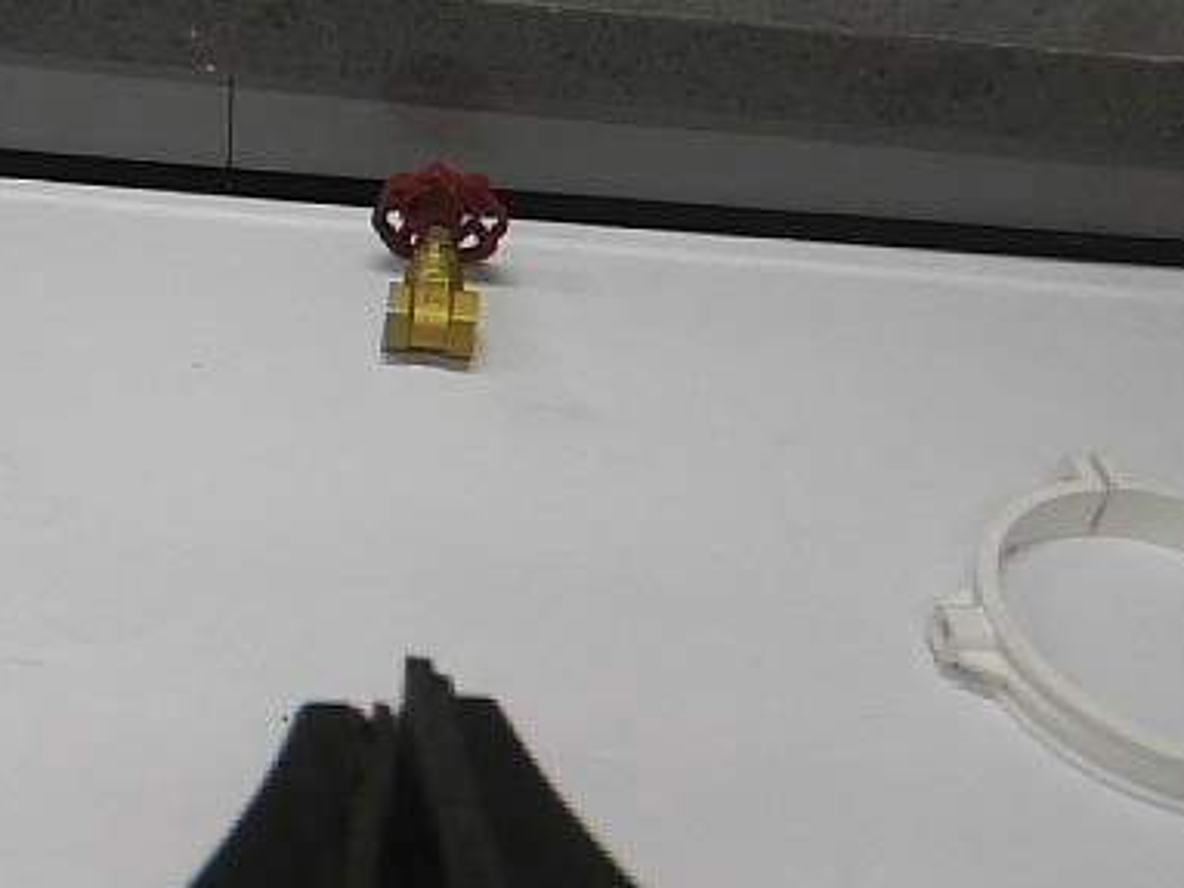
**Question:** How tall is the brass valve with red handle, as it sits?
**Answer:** 40 mm.

